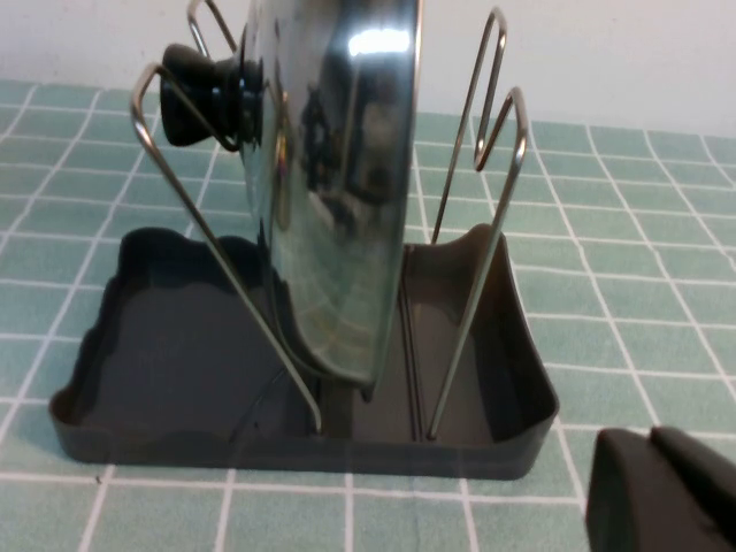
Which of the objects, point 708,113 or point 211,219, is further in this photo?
point 708,113

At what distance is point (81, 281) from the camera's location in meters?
0.373

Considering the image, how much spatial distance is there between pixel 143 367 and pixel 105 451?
56 mm

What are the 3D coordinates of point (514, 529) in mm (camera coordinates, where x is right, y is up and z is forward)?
(62, -99, 291)

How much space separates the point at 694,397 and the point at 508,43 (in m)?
0.320

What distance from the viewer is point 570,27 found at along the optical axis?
1.793ft

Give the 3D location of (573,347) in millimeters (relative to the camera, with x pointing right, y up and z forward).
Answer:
(113, -31, 383)

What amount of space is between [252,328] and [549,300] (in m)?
0.175

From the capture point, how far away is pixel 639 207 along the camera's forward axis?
50.5cm

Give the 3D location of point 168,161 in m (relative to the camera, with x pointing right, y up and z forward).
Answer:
(-0.136, 0.089, 0.482)

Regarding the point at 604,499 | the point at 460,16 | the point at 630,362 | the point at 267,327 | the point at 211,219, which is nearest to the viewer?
the point at 604,499

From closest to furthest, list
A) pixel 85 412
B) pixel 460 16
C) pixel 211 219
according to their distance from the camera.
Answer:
pixel 85 412 < pixel 211 219 < pixel 460 16

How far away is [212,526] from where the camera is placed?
274 mm

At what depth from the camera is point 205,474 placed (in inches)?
11.42

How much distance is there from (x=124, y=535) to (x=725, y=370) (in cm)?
31.3

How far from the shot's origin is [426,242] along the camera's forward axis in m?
0.449

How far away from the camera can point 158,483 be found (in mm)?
284

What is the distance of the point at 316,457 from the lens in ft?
0.961

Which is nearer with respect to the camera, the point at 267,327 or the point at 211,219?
the point at 267,327

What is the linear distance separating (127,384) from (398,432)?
0.127m

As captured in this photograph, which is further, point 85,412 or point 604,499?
point 85,412

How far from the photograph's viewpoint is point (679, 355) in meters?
0.387

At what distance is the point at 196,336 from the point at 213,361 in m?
0.020
